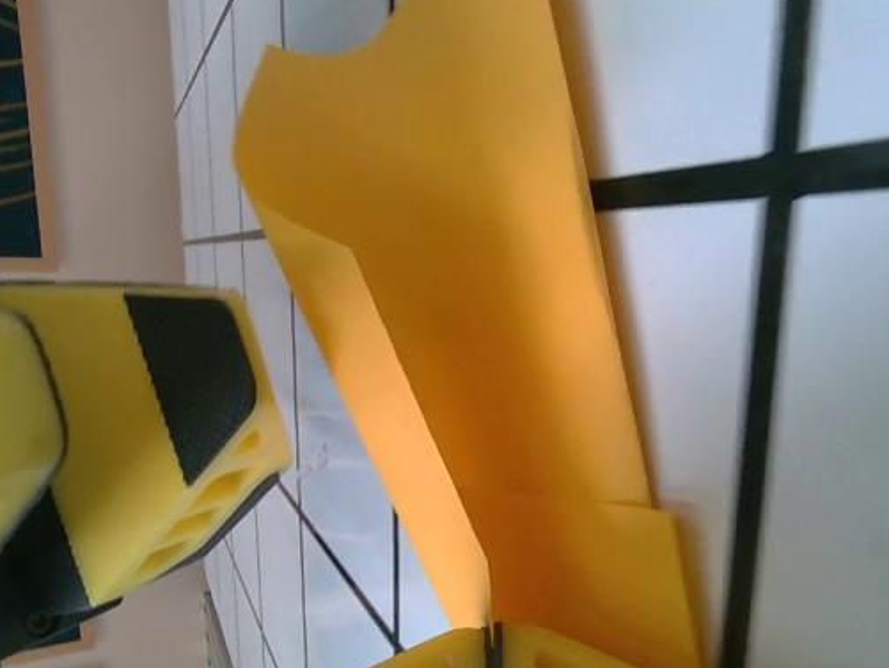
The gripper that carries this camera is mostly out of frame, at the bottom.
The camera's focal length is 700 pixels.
Q1. Looking at the wrist camera feed, what's the up/down separation between the paper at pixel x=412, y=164 and the gripper's pointing line? Answer in a sentence.
A1. In the end effector frame, the vertical misalignment between the approach axis and the paper is 54 mm up.

Q2. Which way is the paper, left or right of the gripper jaws? Answer in a sentence.
A2. To line up with the paper, the gripper must shift left.

Q3. How far forward is the paper, measured from the fingertips along where the gripper points? Answer in a sentence.
A3. To be level with the paper, the gripper must still advance 72 mm.

